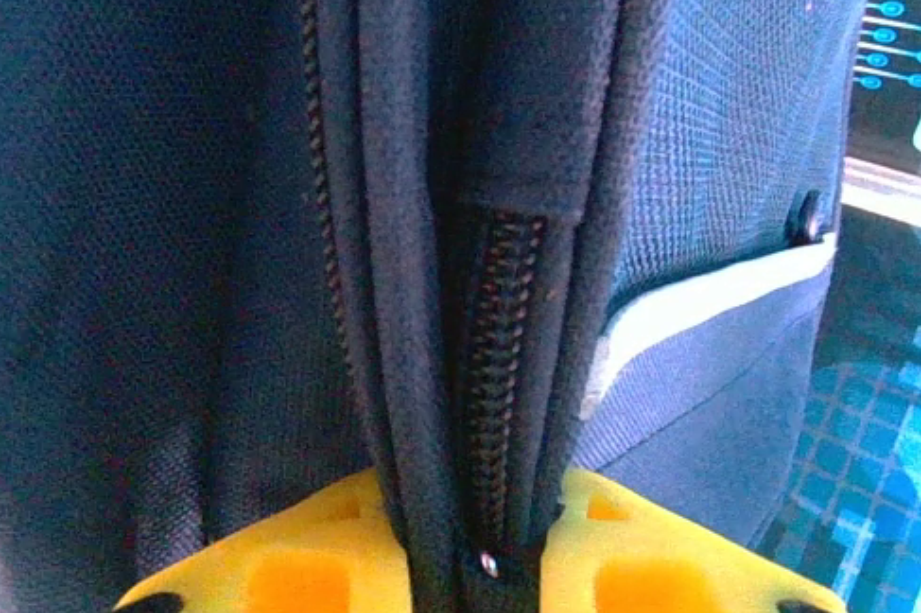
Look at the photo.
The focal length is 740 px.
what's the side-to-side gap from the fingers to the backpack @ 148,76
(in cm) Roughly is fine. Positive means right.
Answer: -4
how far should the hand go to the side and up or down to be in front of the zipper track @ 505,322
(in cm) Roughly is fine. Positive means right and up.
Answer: 0, 3
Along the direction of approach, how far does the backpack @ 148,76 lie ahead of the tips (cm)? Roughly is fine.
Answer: 2
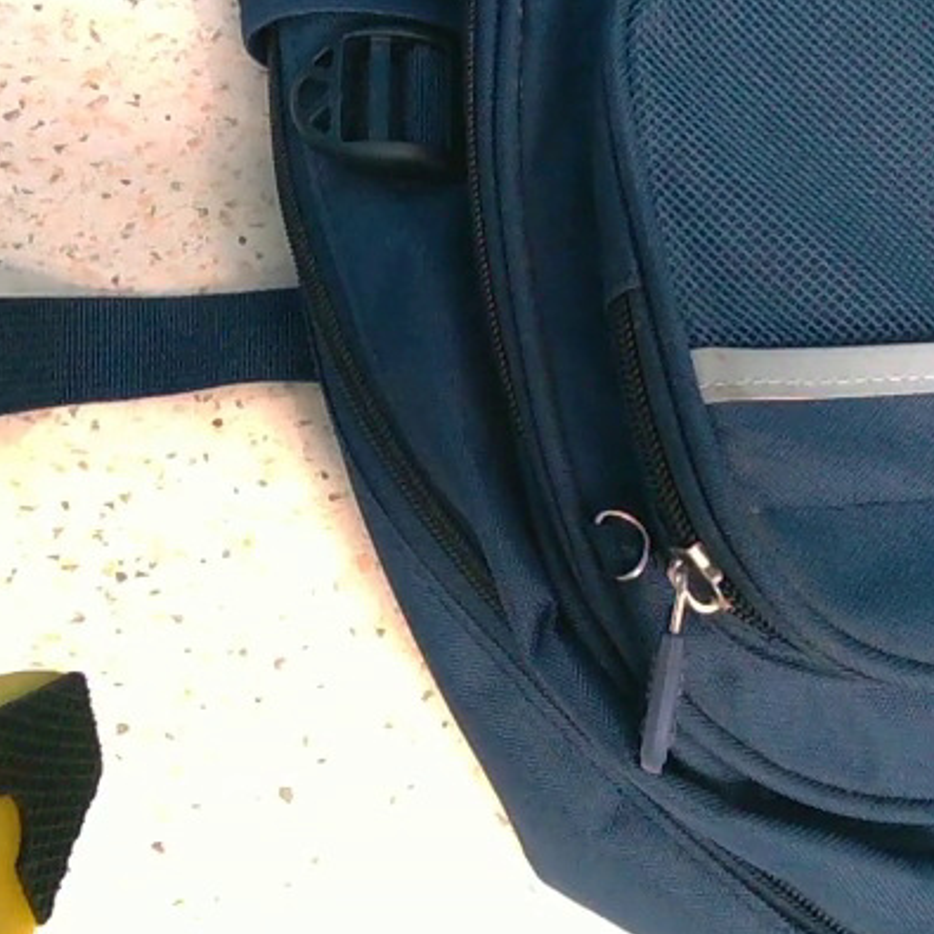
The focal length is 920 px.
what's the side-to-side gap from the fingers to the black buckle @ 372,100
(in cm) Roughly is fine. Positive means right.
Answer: -4
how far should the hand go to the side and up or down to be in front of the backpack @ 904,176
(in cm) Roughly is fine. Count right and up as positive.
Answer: 7, 3
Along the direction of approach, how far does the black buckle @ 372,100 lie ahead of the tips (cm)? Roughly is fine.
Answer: 14
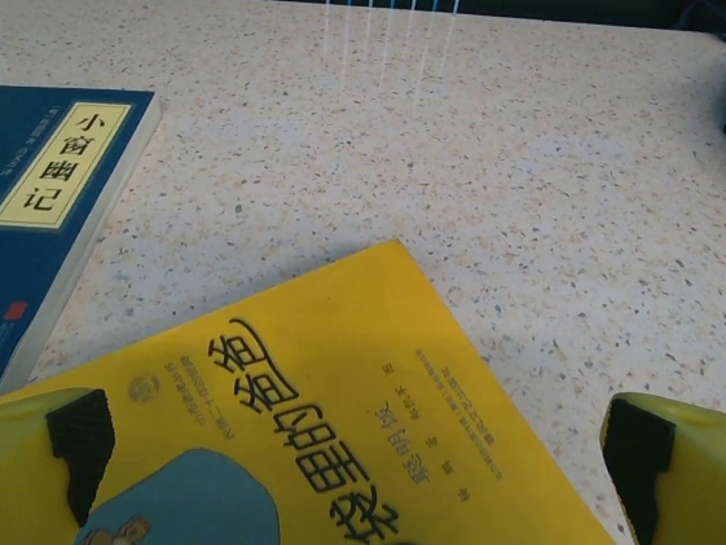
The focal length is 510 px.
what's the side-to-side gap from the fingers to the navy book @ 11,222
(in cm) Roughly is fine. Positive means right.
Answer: -15
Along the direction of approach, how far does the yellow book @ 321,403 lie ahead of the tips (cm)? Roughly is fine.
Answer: 5
